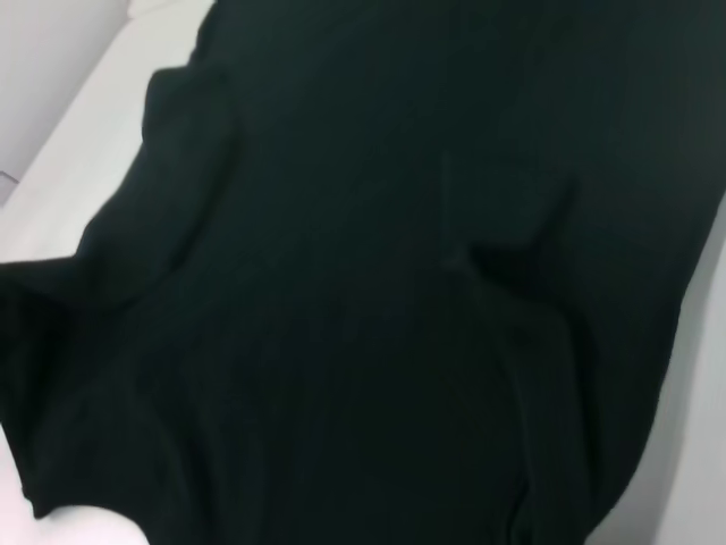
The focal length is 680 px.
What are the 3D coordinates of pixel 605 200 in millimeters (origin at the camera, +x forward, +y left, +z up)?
(258, -88, 28)

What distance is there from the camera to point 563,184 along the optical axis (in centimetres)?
27.4

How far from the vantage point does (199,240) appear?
42.7 centimetres

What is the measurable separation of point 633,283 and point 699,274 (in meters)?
0.020

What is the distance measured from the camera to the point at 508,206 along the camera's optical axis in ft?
0.933

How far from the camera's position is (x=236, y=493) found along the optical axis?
30.5cm

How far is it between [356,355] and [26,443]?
0.878 ft

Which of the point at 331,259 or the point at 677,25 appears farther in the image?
the point at 331,259

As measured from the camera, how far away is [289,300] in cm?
34.6

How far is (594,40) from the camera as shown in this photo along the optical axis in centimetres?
30.2

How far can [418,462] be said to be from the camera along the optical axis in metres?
0.254

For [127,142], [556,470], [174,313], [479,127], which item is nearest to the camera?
[556,470]

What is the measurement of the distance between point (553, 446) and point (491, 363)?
4.0 cm

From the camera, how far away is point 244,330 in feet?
1.172

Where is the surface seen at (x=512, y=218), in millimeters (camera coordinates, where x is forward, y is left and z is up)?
(280, -58, 23)

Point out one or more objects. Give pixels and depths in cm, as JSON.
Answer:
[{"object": "shallow pucker", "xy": [483, 261], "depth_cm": 27.7}]

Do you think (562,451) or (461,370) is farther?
(461,370)

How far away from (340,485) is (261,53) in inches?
13.44
